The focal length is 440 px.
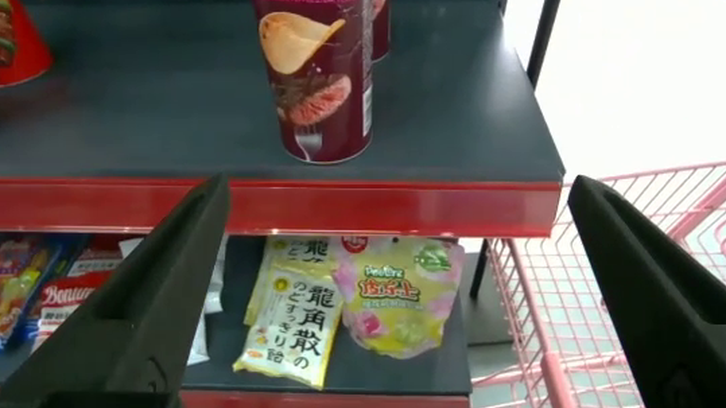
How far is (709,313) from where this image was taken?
8.5 centimetres

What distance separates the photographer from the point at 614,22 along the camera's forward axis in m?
2.471

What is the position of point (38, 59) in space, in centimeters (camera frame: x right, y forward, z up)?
(-29.7, 40.7, 13.2)

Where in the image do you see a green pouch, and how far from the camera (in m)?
(392, 287), 0.566 m

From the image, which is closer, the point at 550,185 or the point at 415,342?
the point at 550,185

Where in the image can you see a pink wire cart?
(563,395)

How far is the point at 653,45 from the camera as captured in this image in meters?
2.345

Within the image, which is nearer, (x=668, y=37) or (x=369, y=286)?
(x=369, y=286)

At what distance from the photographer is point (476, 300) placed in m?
1.213

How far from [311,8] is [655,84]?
2.433 meters

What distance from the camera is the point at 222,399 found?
62.7 centimetres

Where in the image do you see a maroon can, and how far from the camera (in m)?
(315, 57), 0.246 m

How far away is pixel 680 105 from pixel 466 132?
2230 millimetres

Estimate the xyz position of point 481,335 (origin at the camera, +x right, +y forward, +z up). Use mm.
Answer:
(305, 1157, -343)

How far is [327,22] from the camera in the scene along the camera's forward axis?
0.233 m

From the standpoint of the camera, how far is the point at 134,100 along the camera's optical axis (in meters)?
0.379

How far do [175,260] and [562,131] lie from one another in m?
2.084

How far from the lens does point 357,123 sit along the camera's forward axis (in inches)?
11.36

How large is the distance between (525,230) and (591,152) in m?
1.775

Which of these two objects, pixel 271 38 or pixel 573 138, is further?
pixel 573 138
